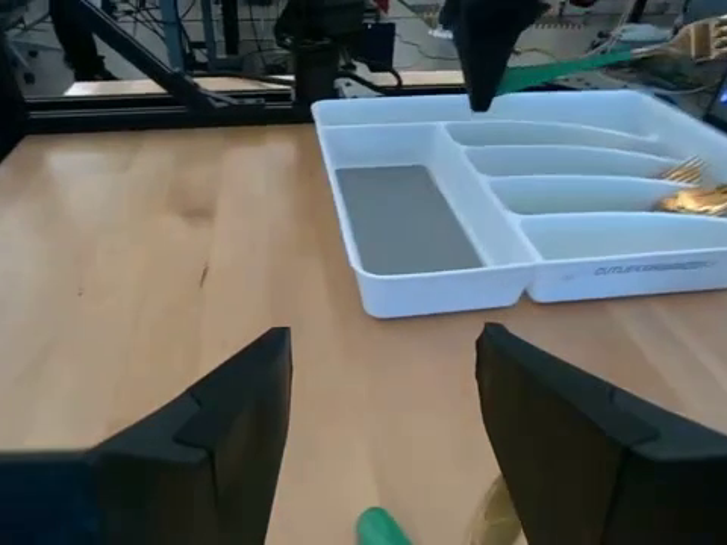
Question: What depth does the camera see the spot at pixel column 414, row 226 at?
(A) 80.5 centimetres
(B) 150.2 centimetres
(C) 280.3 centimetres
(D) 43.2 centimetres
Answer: (D) 43.2 centimetres

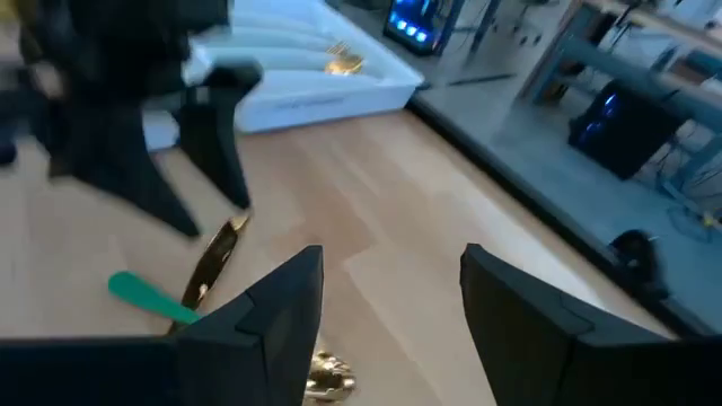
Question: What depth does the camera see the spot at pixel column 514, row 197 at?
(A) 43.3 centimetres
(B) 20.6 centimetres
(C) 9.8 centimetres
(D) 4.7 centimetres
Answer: (A) 43.3 centimetres

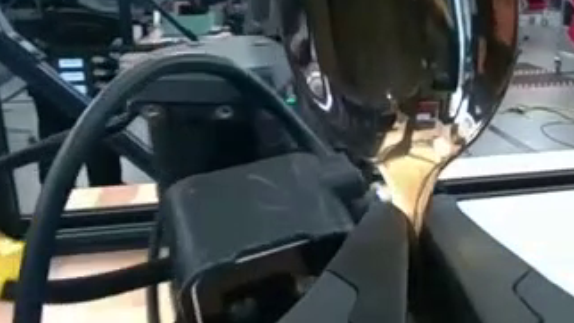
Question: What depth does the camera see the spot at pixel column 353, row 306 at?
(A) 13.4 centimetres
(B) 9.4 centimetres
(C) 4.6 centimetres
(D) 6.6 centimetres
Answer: (D) 6.6 centimetres

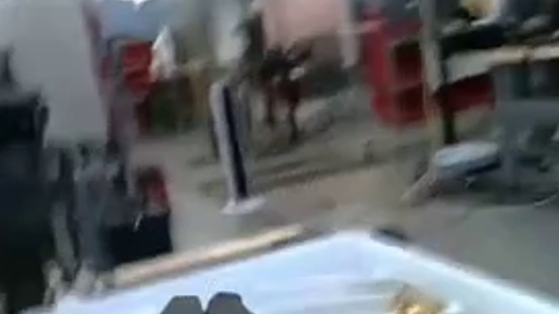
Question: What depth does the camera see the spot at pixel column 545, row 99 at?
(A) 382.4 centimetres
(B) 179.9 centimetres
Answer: (A) 382.4 centimetres

